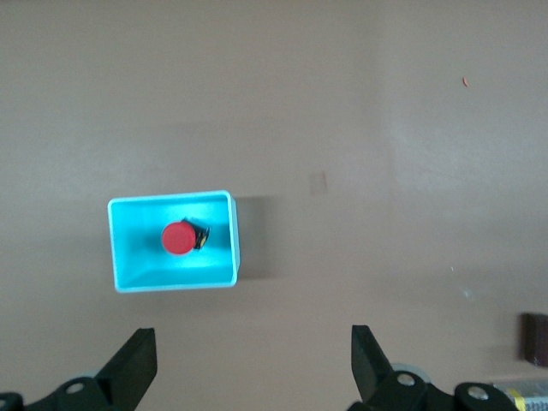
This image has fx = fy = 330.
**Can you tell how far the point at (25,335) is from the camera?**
46.6 centimeters

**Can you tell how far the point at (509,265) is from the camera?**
43.4 centimeters

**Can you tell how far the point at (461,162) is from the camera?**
43.2 centimeters

